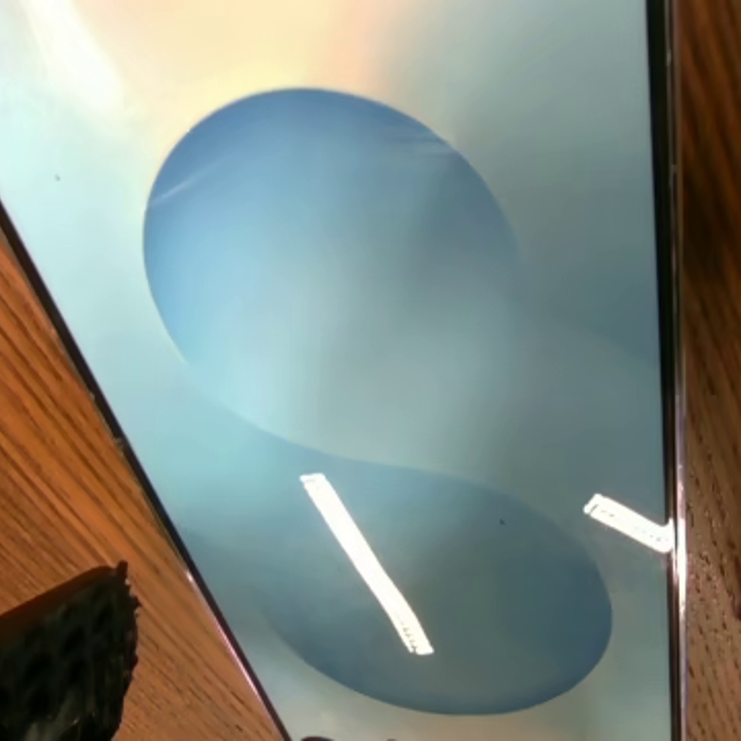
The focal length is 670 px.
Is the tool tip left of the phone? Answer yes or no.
no
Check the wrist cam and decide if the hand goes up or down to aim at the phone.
up
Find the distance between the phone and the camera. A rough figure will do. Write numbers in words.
seven centimetres
